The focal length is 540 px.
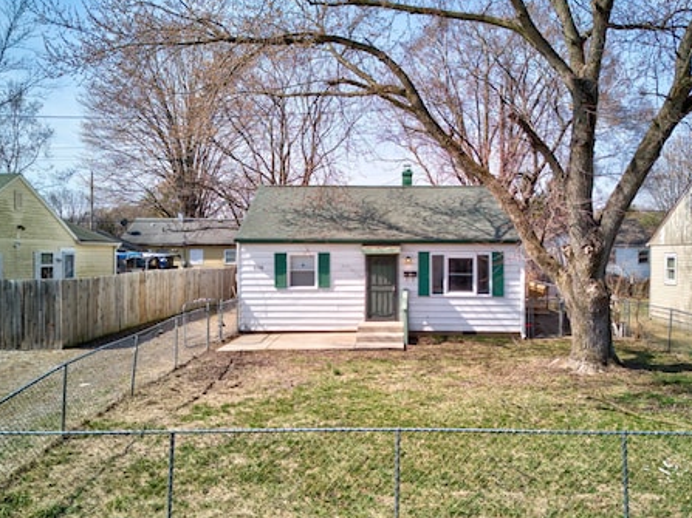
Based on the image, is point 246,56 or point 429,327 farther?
point 429,327

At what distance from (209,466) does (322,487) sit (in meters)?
1.41

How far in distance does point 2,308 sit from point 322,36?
10.4m

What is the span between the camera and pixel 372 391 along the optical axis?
30.9 feet

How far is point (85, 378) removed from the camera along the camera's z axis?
10.7 metres

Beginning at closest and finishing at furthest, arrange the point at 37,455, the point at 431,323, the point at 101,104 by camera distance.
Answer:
the point at 37,455
the point at 431,323
the point at 101,104

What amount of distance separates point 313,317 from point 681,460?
1105cm

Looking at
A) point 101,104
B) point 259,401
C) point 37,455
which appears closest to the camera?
point 37,455

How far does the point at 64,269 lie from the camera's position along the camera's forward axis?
67.9 ft

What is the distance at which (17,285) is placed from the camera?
14.1 metres

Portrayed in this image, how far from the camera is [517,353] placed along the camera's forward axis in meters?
13.0

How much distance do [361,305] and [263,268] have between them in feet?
9.85

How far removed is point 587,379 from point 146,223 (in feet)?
108

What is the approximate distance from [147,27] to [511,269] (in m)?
10.8

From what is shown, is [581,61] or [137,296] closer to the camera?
[581,61]

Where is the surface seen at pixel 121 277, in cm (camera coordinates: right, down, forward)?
(-686, 57, 1736)

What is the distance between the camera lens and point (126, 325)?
17.7m

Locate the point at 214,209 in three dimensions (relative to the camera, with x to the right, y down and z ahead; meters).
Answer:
(-9.23, -3.51, 39.35)

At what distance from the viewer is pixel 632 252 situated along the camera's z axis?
36.3 metres

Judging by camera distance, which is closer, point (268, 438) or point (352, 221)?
point (268, 438)

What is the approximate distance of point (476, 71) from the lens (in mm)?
23214

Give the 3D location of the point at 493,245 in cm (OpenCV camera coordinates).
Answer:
(419, -39, 1511)

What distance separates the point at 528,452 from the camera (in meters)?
6.22
